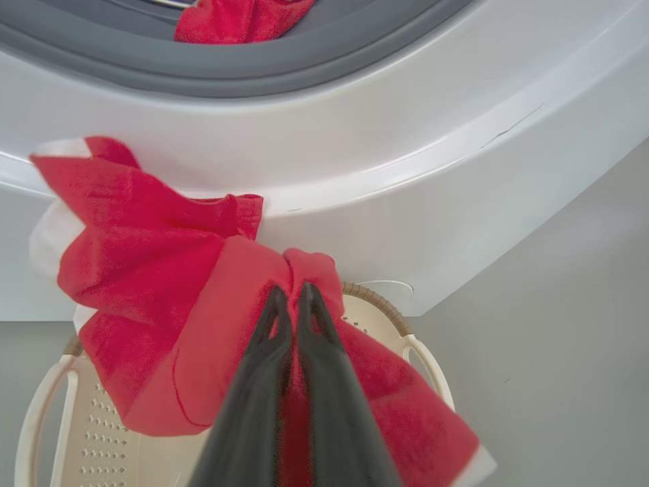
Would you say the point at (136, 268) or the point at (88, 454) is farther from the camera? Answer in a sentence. The point at (88, 454) is deeper.
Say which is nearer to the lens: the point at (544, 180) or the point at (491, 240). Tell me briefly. The point at (544, 180), it seems.
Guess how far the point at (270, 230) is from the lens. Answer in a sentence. I'd estimate 23.7 centimetres.
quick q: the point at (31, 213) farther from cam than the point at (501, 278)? Nope
